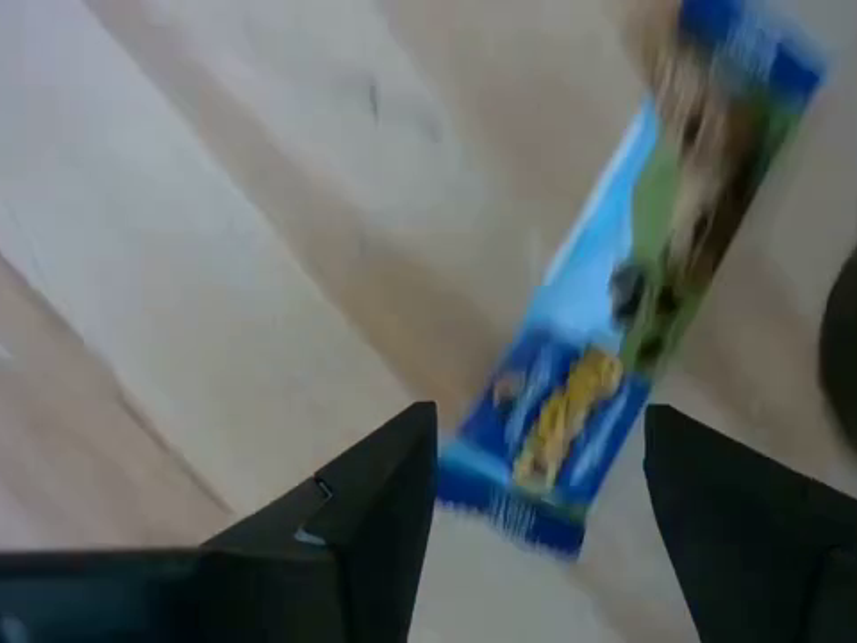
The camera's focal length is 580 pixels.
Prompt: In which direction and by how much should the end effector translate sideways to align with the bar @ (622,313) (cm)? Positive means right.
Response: +1.9

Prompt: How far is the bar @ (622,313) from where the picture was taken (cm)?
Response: 12.5

